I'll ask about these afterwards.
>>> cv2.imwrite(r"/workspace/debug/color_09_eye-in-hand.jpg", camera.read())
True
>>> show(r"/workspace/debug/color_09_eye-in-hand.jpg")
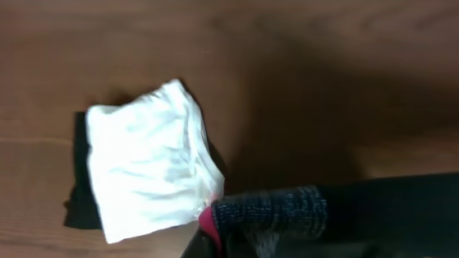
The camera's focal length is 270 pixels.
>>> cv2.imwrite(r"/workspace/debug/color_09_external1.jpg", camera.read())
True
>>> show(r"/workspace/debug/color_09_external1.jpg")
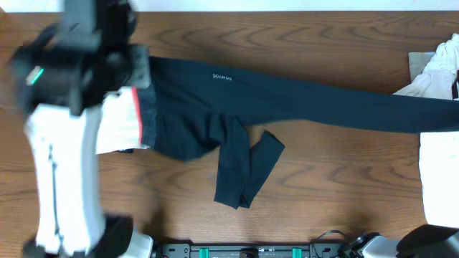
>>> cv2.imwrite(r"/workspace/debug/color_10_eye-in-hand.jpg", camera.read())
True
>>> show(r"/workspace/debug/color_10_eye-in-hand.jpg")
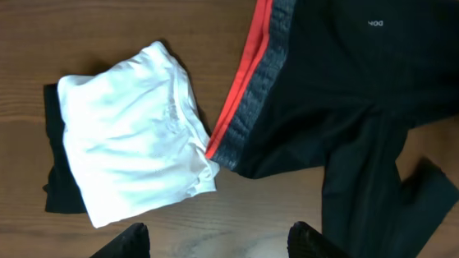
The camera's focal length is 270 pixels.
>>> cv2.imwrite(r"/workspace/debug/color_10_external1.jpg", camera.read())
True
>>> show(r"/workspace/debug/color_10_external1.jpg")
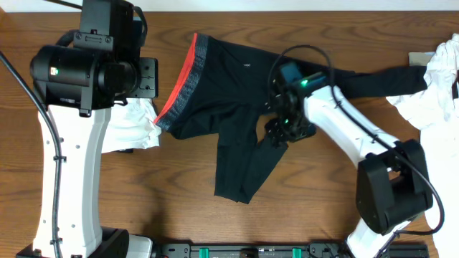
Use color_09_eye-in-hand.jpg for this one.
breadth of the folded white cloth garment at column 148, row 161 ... 19.1 centimeters
